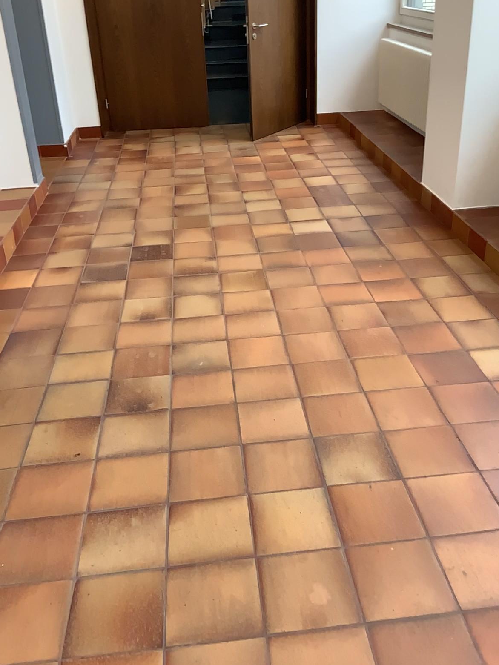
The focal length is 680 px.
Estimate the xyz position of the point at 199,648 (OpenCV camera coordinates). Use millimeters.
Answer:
(-121, 765, 1682)

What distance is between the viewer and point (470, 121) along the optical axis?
384 cm

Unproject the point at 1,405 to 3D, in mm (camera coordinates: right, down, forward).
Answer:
(-955, 280, 2654)

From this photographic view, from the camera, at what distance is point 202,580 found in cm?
186

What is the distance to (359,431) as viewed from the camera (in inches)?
95.1

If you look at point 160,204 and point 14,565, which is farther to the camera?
point 160,204

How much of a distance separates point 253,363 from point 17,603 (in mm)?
1327

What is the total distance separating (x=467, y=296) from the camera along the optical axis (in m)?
3.31

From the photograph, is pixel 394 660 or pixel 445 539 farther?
pixel 445 539

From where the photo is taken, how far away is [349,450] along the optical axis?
232 centimetres

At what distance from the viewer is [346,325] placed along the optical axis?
3109 millimetres

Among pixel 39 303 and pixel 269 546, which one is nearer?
pixel 269 546

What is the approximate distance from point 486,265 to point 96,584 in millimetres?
2661

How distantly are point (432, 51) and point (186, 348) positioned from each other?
2668 mm

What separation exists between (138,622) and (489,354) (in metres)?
1.79

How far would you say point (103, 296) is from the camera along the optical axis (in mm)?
3479

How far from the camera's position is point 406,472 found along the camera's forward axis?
2.20 metres

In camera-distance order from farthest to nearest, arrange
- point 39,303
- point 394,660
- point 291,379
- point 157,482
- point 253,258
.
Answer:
1. point 253,258
2. point 39,303
3. point 291,379
4. point 157,482
5. point 394,660

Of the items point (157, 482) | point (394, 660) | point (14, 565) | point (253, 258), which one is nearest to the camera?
point (394, 660)

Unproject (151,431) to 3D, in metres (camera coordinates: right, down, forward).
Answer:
(-0.35, 0.35, 2.47)

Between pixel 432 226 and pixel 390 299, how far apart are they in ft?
3.52

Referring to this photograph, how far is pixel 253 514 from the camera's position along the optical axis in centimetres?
208

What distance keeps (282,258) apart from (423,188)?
1.38 m
